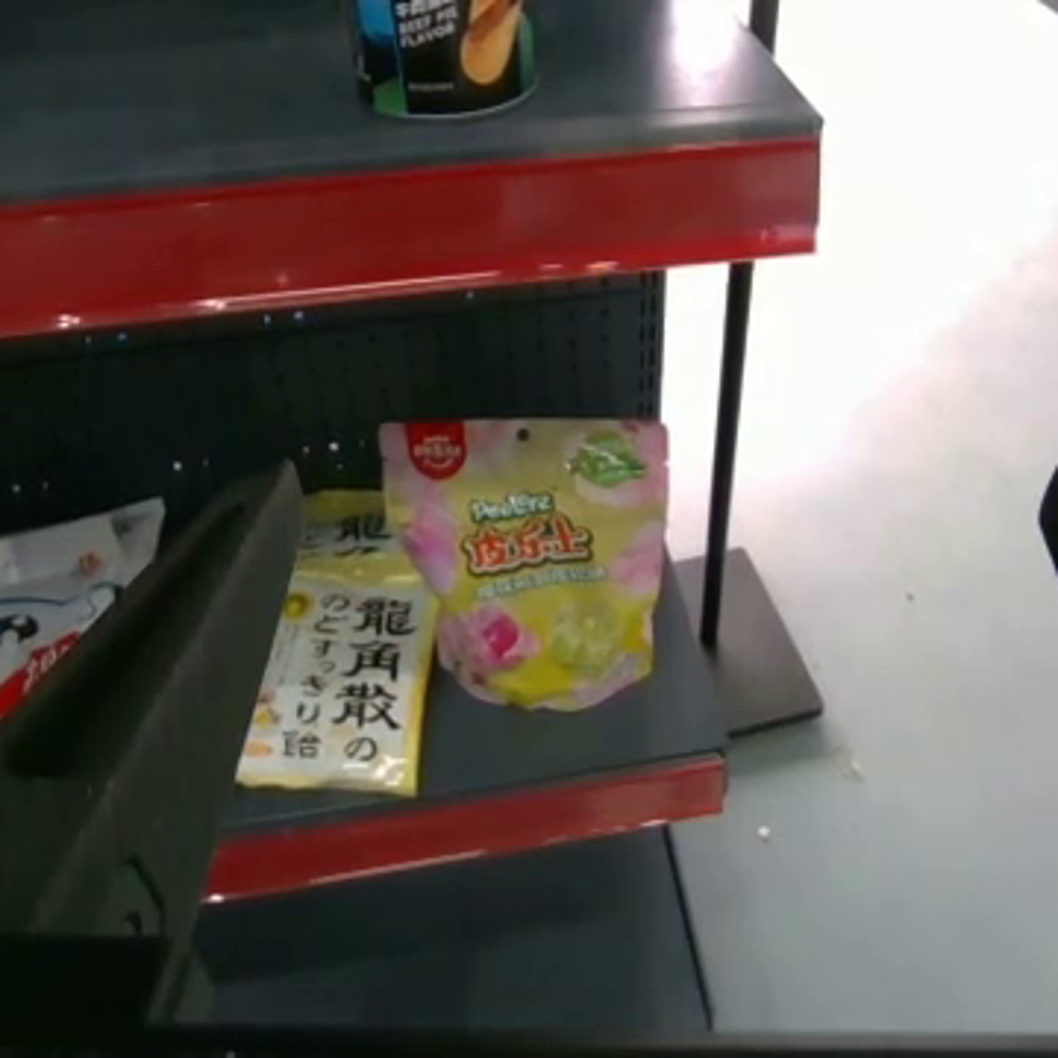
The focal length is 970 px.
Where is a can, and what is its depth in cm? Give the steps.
Position in the image: (442, 48)
Edges: (357, 58), (533, 58)
Apparent size = 533 - 357 = 176 px
Real size ≈ 6.0 cm
Distance = focal length * real size / apparent size = 970 * 6.0 / 176 = 33.1 cm
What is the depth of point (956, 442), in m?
1.673
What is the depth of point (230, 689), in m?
0.102
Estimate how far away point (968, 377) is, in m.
1.793
